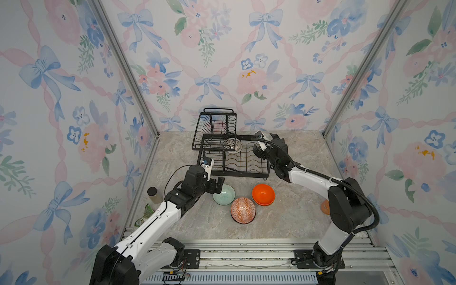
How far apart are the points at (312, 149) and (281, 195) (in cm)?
41.6
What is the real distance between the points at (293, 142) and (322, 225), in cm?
54.0
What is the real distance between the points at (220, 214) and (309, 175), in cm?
48.4
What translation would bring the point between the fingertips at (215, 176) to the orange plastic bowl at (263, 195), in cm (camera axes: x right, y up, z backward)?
23.9, -10.7, -7.2
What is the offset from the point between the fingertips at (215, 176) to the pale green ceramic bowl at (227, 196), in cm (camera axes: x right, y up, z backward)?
5.5, -12.0, -10.1
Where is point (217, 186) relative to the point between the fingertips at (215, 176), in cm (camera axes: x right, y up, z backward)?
2.0, -3.1, 8.9
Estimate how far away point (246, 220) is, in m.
0.825
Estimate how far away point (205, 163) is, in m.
0.704
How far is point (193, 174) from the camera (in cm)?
59.4
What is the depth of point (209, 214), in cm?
87.8
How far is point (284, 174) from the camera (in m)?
0.686
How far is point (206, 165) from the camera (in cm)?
70.4
